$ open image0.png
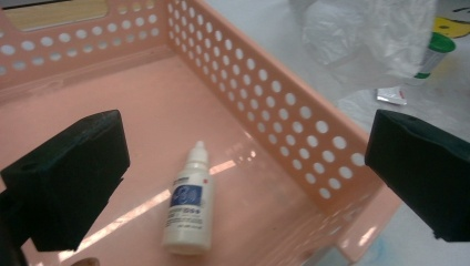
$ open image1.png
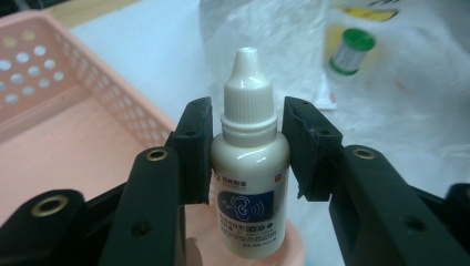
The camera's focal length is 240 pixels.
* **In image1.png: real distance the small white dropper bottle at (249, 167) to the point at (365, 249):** 38 mm.
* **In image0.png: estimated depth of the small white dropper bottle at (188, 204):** 154 mm.
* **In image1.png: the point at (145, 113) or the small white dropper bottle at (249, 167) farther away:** The point at (145, 113).
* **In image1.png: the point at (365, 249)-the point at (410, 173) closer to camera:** The point at (365, 249).
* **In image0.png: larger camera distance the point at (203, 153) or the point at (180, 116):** The point at (180, 116).
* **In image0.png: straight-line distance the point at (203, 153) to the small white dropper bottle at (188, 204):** 46 mm.
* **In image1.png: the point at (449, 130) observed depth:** 282 mm.
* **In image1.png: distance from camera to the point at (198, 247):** 195 mm.
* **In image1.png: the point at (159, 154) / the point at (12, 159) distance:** 236 mm.
